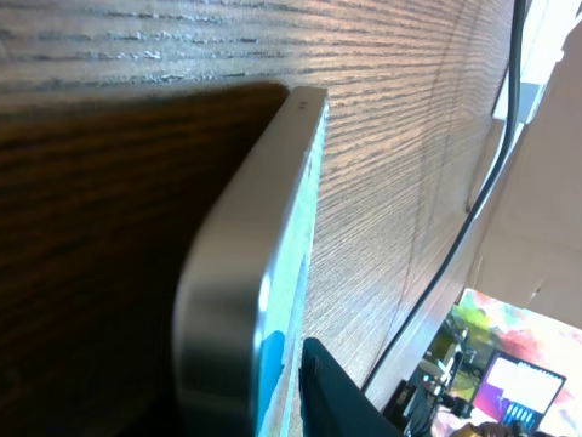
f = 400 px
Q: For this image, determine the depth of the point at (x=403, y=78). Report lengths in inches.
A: It's 5.4 inches away.
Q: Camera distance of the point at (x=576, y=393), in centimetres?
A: Its depth is about 211.6 centimetres.
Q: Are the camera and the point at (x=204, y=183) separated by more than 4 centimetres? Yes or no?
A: yes
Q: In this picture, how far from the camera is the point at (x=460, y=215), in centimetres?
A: Around 37.7 centimetres.
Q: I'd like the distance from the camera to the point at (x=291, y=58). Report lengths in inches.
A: About 3.3 inches.
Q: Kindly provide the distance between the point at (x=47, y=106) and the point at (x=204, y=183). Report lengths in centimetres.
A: Looks like 3.2 centimetres.
